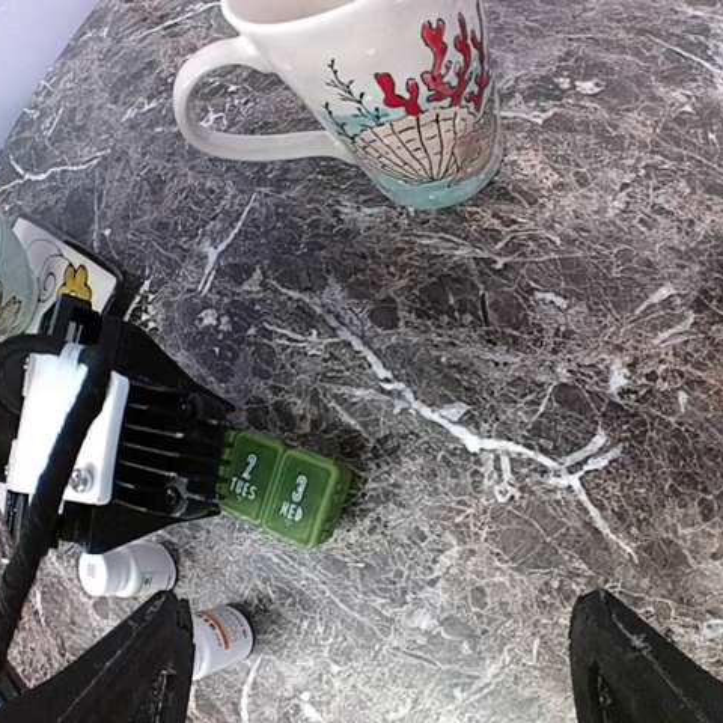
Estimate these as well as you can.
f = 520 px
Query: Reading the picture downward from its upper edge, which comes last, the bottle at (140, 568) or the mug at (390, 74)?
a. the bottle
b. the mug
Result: a
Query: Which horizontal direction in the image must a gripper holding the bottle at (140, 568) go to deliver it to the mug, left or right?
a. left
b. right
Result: b
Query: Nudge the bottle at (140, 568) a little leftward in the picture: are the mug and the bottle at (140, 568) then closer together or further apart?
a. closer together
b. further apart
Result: b
